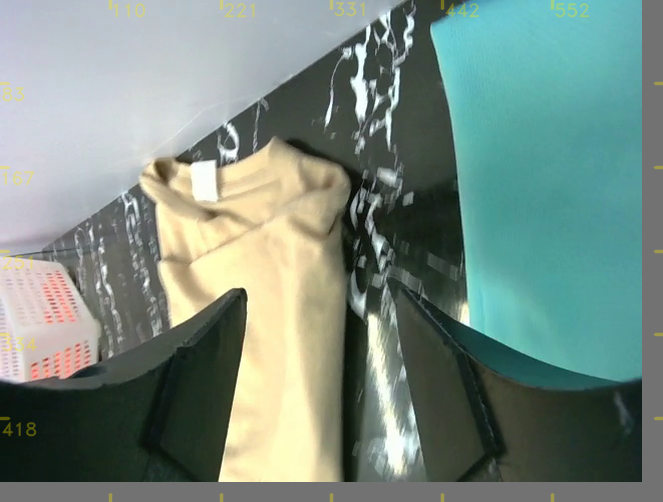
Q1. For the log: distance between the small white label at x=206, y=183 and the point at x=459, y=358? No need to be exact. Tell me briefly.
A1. About 27 cm.

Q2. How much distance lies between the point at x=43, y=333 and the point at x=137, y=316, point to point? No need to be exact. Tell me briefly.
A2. Straight line: 15 cm.

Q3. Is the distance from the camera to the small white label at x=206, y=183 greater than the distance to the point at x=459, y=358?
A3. Yes.

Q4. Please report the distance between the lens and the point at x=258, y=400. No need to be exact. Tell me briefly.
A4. 31 cm, roughly.

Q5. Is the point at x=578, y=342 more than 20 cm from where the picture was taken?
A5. No.

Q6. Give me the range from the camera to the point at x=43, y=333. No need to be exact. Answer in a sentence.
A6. Its depth is about 51 cm.

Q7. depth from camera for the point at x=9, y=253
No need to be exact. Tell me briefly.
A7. 74 cm, roughly.

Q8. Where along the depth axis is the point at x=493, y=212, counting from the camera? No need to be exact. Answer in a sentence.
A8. It's 14 cm away.

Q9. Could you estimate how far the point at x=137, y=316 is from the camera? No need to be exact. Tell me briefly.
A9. Roughly 47 cm from the viewpoint.

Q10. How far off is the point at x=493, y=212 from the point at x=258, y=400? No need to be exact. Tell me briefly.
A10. Best guess: 24 cm.

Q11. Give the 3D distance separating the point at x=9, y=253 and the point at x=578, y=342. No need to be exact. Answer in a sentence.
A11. They're about 92 cm apart.

